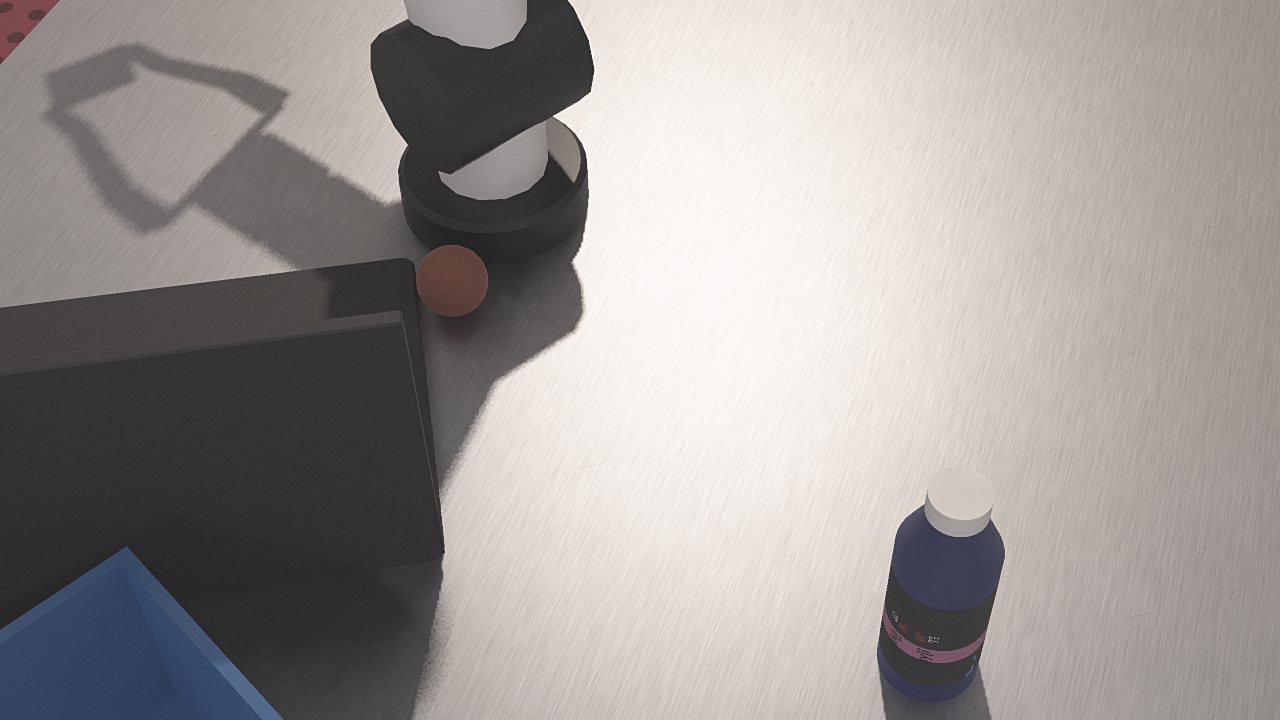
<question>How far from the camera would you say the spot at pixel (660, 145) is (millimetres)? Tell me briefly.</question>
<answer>Roughly 1144mm.</answer>
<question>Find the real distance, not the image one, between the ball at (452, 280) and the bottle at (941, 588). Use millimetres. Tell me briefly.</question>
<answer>That's roughly 364mm.</answer>
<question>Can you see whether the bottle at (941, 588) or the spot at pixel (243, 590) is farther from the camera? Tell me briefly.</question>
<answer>The spot at pixel (243, 590), I'd say.</answer>
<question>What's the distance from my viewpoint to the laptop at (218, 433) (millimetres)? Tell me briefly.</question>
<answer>About 802mm from the camera.</answer>
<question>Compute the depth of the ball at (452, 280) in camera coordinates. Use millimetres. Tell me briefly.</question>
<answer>I'd say 1014mm.</answer>
